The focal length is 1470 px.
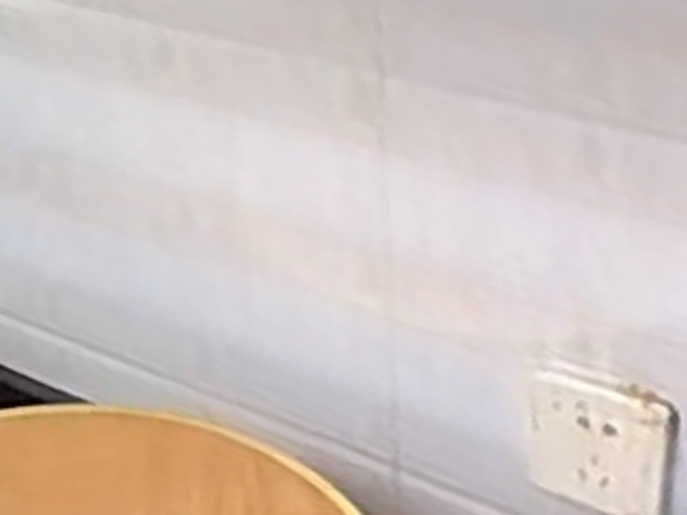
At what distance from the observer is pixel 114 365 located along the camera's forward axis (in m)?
1.107

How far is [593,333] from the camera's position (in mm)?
890

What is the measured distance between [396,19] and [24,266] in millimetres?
432

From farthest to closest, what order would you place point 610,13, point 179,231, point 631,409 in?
point 179,231 → point 631,409 → point 610,13

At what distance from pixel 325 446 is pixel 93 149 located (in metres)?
0.265

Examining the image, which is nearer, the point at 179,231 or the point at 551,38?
the point at 551,38

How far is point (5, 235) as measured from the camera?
3.709 feet

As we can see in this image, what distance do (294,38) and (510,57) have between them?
0.493 feet

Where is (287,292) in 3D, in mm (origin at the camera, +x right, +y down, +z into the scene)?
(-38, 24, 1006)

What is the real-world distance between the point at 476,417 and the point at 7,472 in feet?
1.006

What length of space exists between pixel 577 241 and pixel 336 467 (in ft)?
0.929

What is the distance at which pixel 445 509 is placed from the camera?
1008mm

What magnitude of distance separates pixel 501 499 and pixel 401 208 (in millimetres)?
212

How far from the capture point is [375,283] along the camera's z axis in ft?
3.169

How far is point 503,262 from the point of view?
2.942 feet

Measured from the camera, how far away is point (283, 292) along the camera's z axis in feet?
3.304

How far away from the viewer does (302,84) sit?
2.957ft

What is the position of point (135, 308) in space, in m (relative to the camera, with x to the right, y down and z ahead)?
(-0.152, 0.038, 1.069)

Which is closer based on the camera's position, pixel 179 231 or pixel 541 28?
pixel 541 28

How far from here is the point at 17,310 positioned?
1156 mm

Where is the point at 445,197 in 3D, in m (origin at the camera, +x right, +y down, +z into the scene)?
(0.060, -0.036, 0.889)

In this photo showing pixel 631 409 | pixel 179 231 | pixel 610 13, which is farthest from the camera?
pixel 179 231

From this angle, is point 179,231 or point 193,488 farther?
point 179,231
